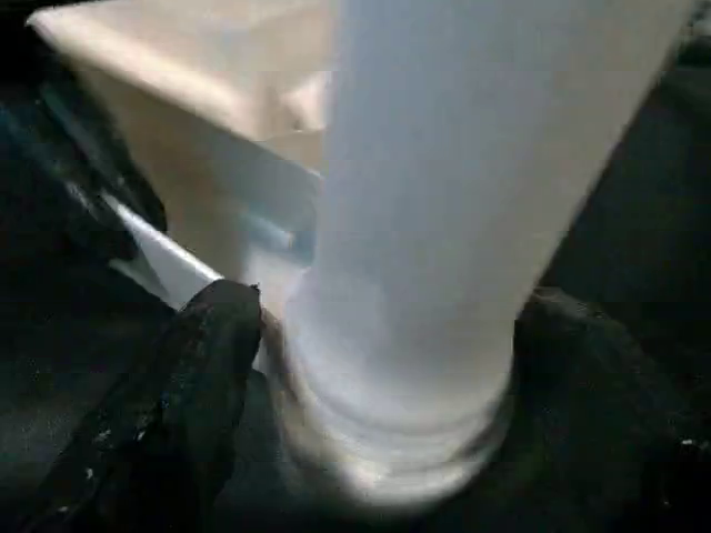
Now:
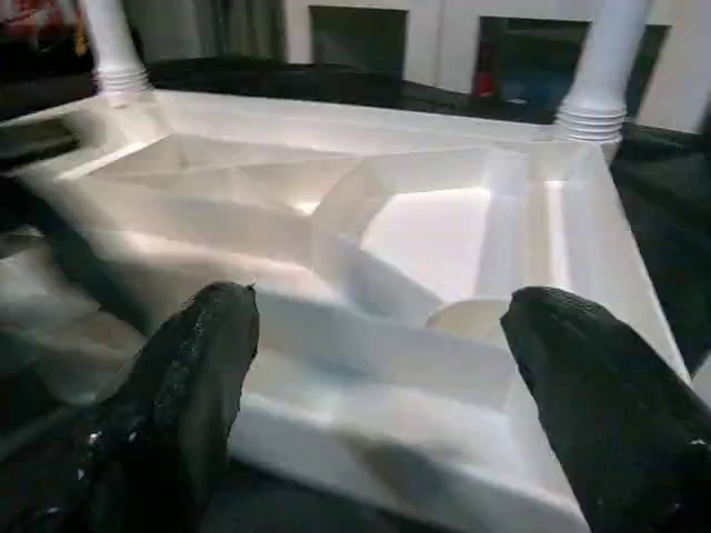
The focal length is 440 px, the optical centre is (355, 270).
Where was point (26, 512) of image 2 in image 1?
on the gripper
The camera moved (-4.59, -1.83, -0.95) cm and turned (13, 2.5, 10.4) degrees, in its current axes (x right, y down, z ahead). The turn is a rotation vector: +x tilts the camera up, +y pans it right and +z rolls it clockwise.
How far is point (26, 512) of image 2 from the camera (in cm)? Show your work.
In image 1: it moves with the camera, so can't triangulate
Depth by eye ≈ 4.9 cm
